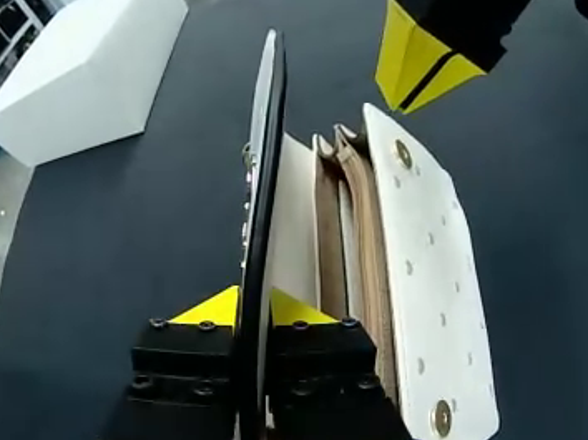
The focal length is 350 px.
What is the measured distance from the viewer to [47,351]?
0.337 meters

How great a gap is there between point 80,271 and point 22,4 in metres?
4.140

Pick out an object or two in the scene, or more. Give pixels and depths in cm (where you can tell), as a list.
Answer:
- bag (432,269)
- white block (95,62): 37.7 cm

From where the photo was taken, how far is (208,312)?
0.101 meters

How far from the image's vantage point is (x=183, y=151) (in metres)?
0.431

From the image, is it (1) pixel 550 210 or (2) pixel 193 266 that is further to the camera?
(2) pixel 193 266

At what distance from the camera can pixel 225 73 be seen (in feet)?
1.605

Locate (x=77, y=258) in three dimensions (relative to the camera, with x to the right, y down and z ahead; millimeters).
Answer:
(-279, 59, 396)

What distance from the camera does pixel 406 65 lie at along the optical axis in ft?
0.396

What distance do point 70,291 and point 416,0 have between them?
1.488ft

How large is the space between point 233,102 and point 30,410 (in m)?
0.499

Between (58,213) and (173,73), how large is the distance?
301mm

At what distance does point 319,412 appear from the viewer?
70 mm

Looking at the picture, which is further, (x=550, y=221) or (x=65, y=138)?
(x=65, y=138)

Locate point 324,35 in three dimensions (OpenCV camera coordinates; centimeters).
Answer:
(5.2, -27.0, 47.1)

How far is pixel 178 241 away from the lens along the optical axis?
14.44 inches

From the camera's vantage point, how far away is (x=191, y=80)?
1.664 ft

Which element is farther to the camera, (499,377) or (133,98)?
(133,98)
